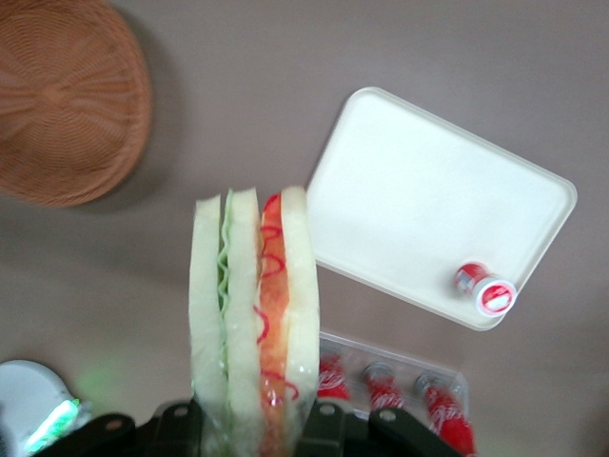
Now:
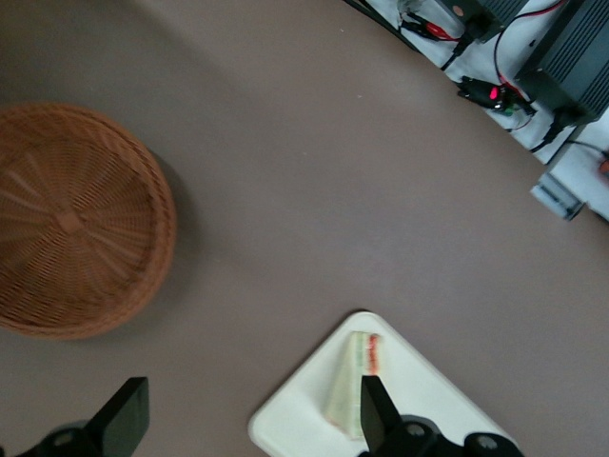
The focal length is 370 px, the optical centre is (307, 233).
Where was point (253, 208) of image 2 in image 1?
[211, 20]
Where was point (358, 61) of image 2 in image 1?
out of view
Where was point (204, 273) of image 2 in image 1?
[191, 106]
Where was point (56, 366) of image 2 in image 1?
[103, 235]
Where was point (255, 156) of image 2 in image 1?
out of view
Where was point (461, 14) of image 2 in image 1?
out of view
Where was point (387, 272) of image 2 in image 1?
[371, 40]
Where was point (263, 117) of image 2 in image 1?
out of view
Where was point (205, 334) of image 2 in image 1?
[214, 166]
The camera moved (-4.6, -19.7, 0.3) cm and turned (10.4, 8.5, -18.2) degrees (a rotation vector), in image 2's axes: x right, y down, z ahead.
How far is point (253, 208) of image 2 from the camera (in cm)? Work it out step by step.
Same point in image 1: (211, 20)
Lens distortion: small
Without the rotation = (211, 20) rotated by (-10.4, -8.5, 18.2) degrees = (221, 69)
Disparity in y = 69 - 208 = -139 px
Pixels from centre = 69 - 233 = -164 px
Depth = (focal length × move down - pixels from centre × move ahead) / disparity = (370 × (-19.7) - (-164) × 0.3) / (-139) = (-7289 - (-49.2)) / (-139) = -7239.8 / (-139) = 52.1 cm
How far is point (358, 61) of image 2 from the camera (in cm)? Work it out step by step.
Same point in image 1: out of view, so can't triangulate
Depth by eye ≈ 51.5 cm
